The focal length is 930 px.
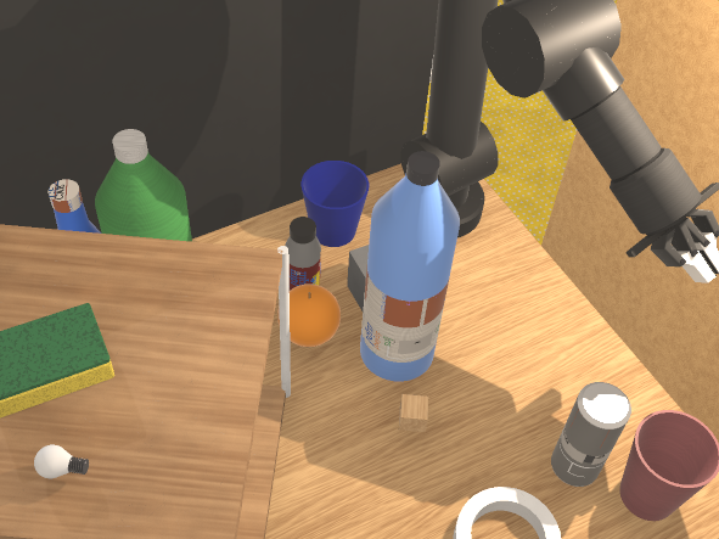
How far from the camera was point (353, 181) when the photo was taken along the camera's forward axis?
1.179 metres

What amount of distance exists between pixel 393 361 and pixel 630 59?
1.951ft

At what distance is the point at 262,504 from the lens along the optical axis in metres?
0.955

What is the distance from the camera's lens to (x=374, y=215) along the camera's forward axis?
2.994 ft

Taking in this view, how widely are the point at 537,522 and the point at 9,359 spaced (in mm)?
544

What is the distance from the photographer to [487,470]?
100.8 centimetres

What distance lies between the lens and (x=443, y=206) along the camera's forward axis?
2.904 ft

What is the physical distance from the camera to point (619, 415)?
0.903m

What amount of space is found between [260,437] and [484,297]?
336 mm

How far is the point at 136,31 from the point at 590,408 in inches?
25.03

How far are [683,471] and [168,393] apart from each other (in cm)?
55.4

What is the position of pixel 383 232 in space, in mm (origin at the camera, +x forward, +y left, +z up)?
(897, -24, 35)

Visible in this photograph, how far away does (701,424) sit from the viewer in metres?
0.934

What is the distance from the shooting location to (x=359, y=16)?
3.892 feet

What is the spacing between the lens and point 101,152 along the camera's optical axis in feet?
3.734

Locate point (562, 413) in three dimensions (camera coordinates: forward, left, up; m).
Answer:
(1.057, -0.231, -0.163)

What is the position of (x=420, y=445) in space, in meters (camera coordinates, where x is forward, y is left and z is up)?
(1.022, -0.067, -0.194)
